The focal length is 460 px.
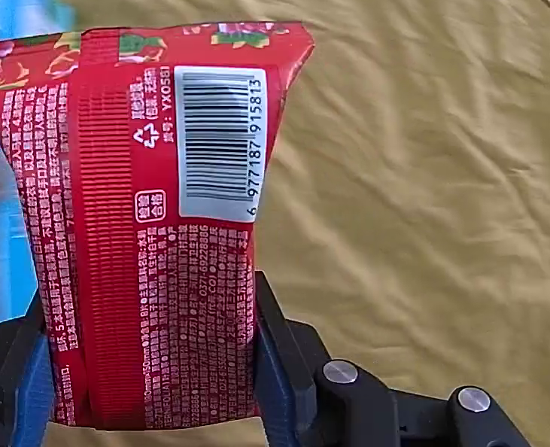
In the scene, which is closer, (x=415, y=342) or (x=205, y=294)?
(x=205, y=294)

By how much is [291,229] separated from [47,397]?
0.700 feet

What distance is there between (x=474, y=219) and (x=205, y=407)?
23.4 centimetres

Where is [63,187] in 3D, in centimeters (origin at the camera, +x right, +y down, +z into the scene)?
(-3.8, -0.6, 7.8)

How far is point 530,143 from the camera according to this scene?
27.7 cm

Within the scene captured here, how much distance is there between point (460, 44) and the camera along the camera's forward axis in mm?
280

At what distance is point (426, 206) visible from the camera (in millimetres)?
282

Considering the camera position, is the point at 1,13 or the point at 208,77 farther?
the point at 1,13

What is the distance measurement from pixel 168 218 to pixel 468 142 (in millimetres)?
251

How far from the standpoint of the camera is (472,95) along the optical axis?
11.04 inches

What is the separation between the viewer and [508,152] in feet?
0.914

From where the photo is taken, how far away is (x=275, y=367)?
84 millimetres

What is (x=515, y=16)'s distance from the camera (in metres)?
0.277

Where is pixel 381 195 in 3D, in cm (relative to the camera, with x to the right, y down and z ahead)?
(6.7, -1.6, 28.4)

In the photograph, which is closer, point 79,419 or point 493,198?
point 79,419

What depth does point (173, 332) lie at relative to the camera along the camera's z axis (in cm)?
9.1

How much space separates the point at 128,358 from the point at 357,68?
24.5cm

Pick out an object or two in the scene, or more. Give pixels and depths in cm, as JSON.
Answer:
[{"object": "red wrapped pack", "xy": [148, 224], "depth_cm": 8.3}]
